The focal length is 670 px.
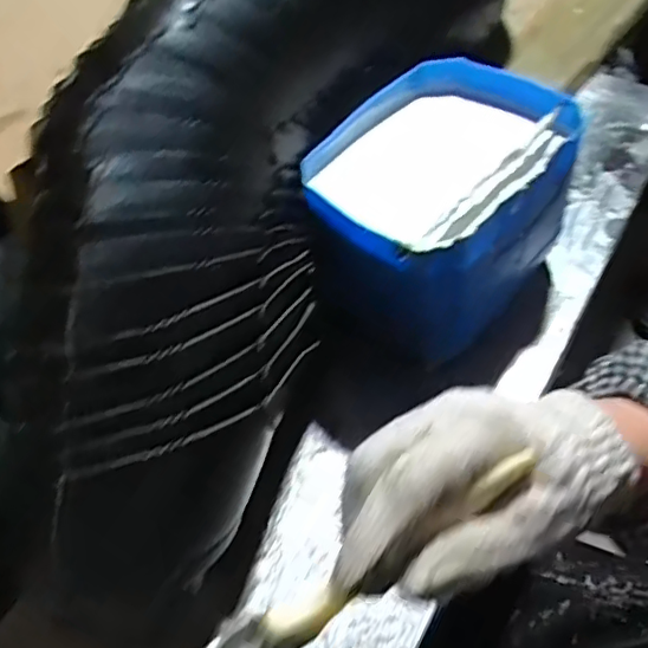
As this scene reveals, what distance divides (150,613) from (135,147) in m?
0.27

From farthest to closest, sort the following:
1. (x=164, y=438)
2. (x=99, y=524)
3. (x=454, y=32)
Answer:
(x=454, y=32), (x=99, y=524), (x=164, y=438)

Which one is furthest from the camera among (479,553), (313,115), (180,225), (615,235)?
(615,235)

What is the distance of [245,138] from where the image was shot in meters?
0.41

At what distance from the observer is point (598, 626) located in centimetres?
52.0

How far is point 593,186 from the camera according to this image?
2.024 ft

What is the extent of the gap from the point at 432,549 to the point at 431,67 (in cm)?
37.4

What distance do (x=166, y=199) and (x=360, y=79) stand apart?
217 mm

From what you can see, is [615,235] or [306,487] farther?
[615,235]

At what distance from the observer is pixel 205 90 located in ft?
1.31

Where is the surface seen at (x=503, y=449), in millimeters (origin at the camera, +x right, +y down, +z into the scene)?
(69, 48, 255)

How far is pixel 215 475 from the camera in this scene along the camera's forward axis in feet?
1.41

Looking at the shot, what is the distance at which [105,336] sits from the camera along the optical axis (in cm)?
32.9

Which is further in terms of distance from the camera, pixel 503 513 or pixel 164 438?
pixel 164 438

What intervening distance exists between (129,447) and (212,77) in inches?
9.04

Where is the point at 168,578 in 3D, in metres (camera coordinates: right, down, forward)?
(-0.094, 0.154, 0.404)

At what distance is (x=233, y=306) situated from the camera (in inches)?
14.07

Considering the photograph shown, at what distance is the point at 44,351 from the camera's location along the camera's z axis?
1.053 ft

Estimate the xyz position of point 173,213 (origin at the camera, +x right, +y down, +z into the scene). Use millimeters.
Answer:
(-81, -59, 359)

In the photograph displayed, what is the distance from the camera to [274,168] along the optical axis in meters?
0.42

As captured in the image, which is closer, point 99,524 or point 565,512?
point 565,512

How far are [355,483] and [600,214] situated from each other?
43.1 cm

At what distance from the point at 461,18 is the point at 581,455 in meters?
0.49
